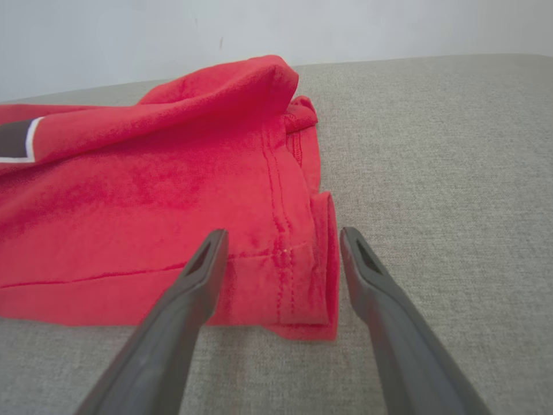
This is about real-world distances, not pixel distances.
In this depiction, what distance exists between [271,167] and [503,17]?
0.495 meters

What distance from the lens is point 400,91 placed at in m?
0.244

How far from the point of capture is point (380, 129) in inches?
7.94

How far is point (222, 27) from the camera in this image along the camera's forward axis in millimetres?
476

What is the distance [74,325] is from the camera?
13.3 cm

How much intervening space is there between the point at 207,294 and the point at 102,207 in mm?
113

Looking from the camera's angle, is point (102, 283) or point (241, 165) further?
point (241, 165)

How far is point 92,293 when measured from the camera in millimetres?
131

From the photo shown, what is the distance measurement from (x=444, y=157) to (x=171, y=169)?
170 millimetres

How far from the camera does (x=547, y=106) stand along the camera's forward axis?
0.207 metres

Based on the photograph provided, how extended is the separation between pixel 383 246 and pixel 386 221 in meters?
0.016

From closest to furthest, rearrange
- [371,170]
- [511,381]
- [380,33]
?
[511,381] → [371,170] → [380,33]

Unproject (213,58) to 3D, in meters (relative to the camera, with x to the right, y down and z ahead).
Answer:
(-0.106, -0.255, 0.508)

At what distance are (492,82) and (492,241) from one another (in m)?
0.199

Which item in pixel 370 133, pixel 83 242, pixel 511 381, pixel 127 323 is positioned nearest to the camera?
pixel 511 381

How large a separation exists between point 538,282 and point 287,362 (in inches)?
4.47

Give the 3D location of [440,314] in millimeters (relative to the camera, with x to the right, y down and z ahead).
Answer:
(68, 44, 109)

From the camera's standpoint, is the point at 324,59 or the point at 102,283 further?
the point at 324,59

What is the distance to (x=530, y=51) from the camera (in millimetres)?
431

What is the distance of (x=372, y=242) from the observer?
136 millimetres

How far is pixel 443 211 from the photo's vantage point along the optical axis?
14.3 centimetres

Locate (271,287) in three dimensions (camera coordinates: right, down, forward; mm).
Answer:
(-2, 33, 114)

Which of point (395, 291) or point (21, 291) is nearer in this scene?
point (395, 291)
